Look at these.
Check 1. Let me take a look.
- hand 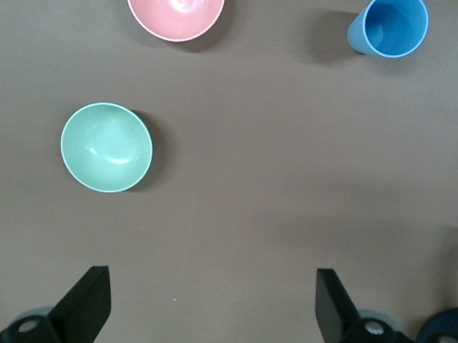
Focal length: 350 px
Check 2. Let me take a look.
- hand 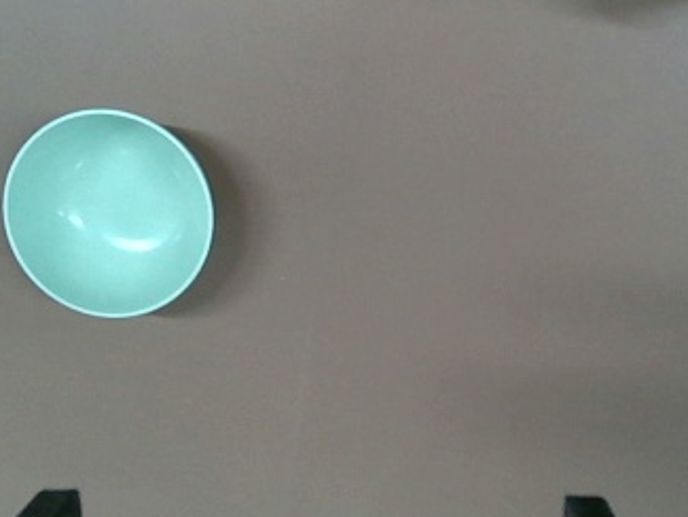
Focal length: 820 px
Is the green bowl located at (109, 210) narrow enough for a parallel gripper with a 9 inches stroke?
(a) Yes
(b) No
a

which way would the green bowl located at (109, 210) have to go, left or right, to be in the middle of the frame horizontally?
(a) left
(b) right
b

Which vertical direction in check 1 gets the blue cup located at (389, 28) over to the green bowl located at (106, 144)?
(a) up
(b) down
b

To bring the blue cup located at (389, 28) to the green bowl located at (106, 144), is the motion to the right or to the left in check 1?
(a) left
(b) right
a

